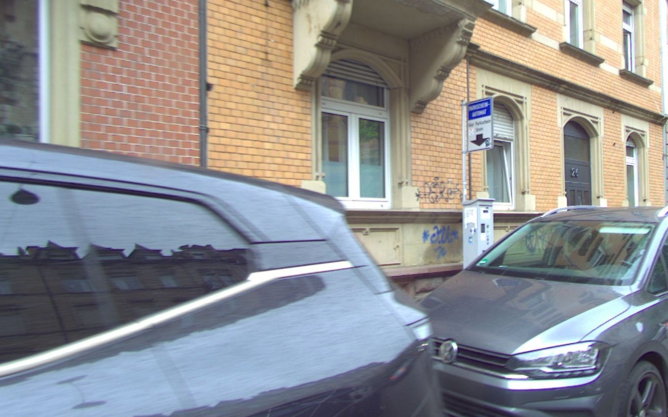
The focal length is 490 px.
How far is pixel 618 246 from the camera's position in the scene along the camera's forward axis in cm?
531

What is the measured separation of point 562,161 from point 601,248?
4.78 metres

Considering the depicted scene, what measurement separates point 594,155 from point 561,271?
719 centimetres

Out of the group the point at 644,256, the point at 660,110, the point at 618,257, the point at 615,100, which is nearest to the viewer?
the point at 644,256

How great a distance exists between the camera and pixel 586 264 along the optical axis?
472cm

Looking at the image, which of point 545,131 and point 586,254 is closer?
point 586,254

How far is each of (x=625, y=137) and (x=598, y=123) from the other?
136cm

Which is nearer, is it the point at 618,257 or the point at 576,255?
the point at 576,255

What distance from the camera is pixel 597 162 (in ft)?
35.4

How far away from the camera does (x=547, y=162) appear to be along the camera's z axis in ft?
30.8

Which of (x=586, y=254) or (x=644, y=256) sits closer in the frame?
(x=644, y=256)

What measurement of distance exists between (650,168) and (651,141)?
710mm

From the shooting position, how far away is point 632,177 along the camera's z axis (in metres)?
12.6

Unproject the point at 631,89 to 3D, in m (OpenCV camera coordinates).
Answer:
(7.46, -2.86, 11.73)

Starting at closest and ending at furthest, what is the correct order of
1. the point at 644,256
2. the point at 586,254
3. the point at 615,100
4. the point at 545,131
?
the point at 644,256
the point at 586,254
the point at 545,131
the point at 615,100

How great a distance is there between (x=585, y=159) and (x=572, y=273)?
22.8 ft

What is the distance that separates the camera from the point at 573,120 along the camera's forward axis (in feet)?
34.3

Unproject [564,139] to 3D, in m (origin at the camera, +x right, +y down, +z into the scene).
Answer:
(5.57, -1.60, 11.45)

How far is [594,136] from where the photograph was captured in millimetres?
10848

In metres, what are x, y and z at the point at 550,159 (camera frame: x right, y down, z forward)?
(4.33, -0.93, 9.44)

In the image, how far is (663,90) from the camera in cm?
1292

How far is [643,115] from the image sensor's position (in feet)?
39.8

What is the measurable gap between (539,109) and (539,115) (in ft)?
0.40
